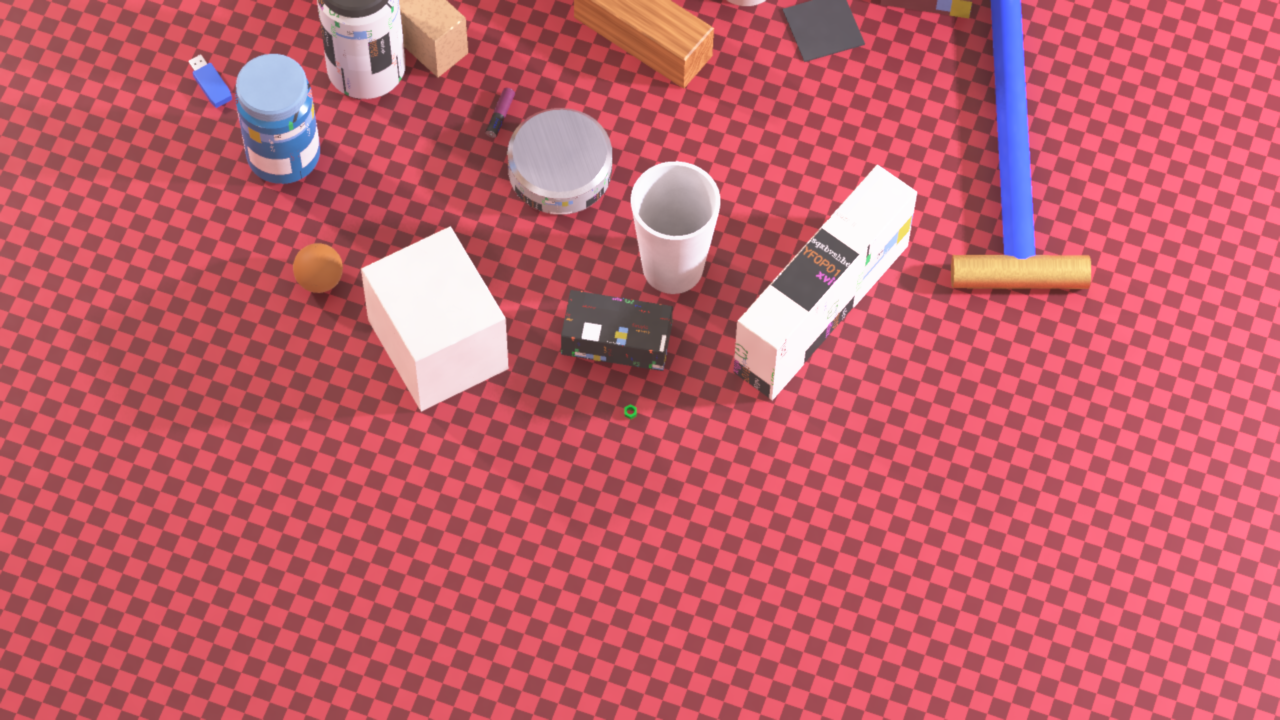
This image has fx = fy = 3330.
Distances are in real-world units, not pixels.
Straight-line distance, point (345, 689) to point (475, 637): 0.11 metres.
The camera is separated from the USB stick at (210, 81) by 2.77 metres.
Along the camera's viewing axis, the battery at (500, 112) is 2.75 metres out.
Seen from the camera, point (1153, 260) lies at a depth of 2.71 metres.
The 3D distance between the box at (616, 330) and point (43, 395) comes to 0.46 metres.
